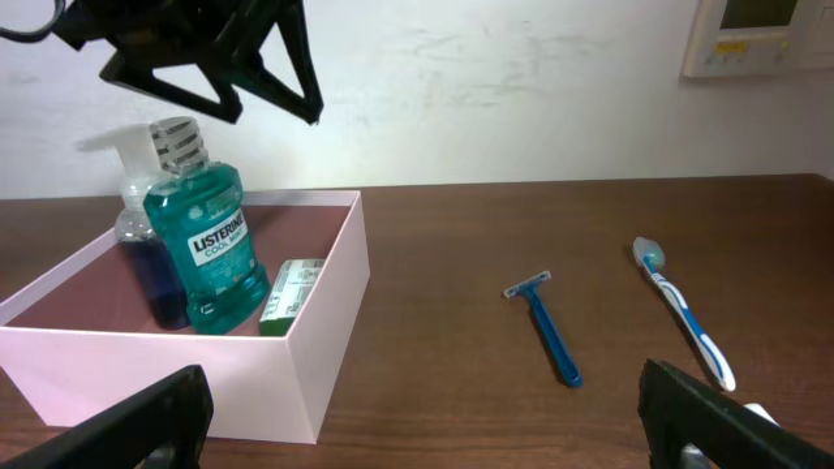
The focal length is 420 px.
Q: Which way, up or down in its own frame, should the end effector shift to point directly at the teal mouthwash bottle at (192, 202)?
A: down
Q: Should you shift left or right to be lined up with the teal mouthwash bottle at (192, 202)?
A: left
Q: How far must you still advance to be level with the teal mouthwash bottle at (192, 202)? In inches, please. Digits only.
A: 8.2
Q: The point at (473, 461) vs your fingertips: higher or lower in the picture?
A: lower
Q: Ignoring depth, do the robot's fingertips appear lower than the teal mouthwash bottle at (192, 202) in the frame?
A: yes
